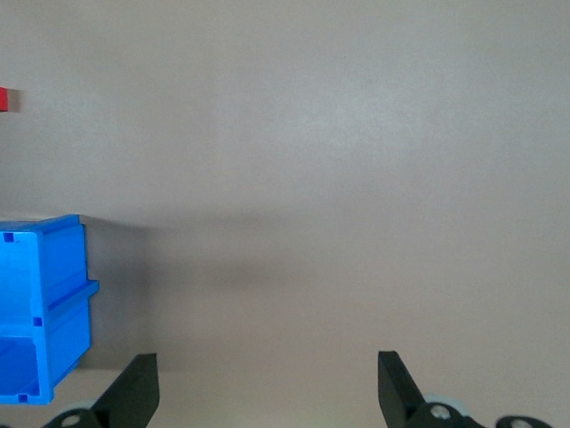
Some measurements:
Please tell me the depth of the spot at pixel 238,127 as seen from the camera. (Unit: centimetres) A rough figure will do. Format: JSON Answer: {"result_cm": 61}
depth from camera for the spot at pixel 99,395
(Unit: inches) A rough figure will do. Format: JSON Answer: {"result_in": 27}
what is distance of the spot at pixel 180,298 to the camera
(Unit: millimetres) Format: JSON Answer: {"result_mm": 652}
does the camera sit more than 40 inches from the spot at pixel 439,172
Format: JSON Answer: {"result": false}
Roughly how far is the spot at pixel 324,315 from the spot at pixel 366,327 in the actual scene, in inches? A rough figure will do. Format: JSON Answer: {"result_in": 3}
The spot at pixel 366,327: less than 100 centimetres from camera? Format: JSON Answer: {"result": true}
